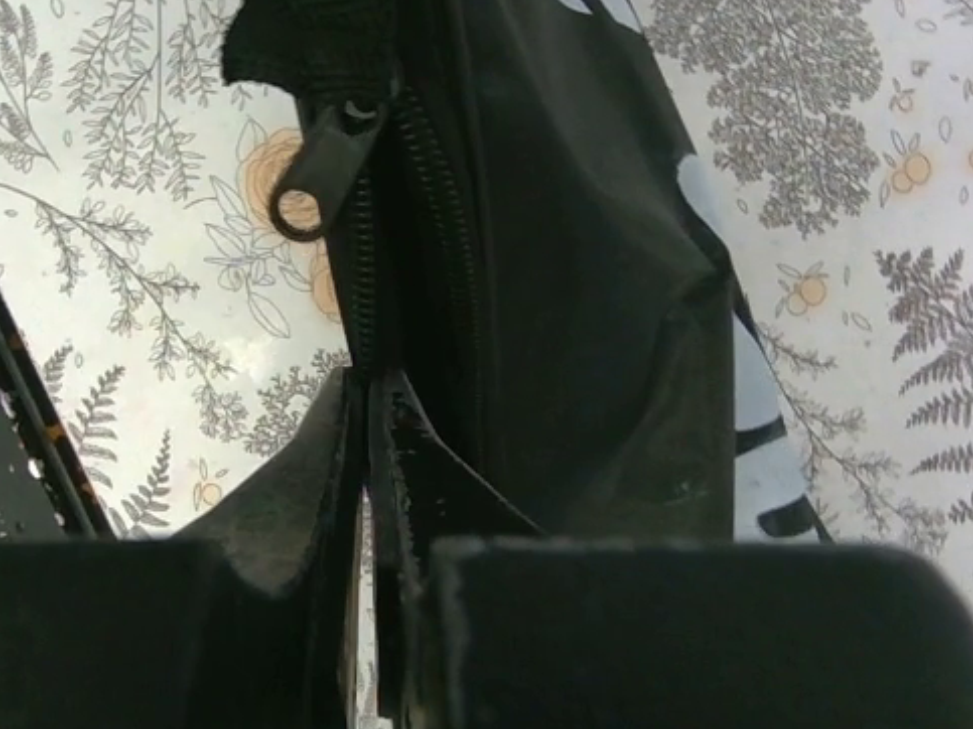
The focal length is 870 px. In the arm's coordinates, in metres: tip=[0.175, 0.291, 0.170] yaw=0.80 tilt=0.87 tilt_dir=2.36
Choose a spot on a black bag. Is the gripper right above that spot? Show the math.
Black bag: at (426, 27)
Going straight down, the gripper lands at: (365, 329)
Gap right in the picture: about 0.007 m
Gap up in the picture: about 0.053 m
Picture right, in the arm's axes = (cos(yaw), sin(yaw)) = (cos(0.80), sin(0.80)) = (0.697, 0.717)
Picture up, in the arm's axes = (-sin(yaw), cos(yaw)) = (-0.717, 0.697)
Move = gap right * picture right + gap up * picture up = 0.007 * (0.697, 0.717) + 0.053 * (-0.717, 0.697) = (-0.033, 0.042) m
New position = tip + move = (0.175, 0.291) + (-0.033, 0.042) = (0.142, 0.333) m
Distance to move = sqrt((-0.033)^2 + 0.042^2) = 0.053 m
Lined up (within 0.02 m)? 0.053 >= 0.02, so no
